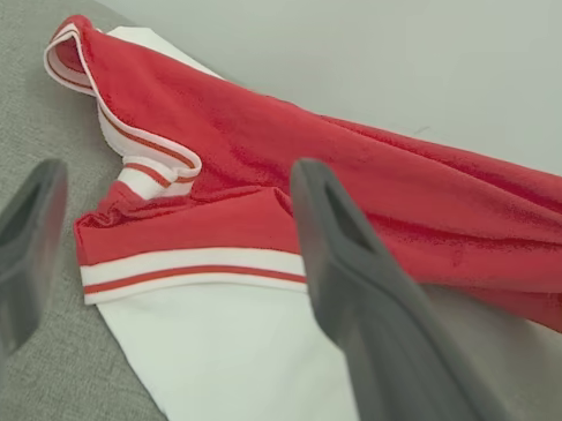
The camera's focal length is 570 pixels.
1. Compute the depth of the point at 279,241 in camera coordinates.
276 millimeters
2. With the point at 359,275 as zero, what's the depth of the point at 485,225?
263 millimeters
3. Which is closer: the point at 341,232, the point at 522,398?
The point at 341,232
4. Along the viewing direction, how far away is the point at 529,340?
428 millimeters
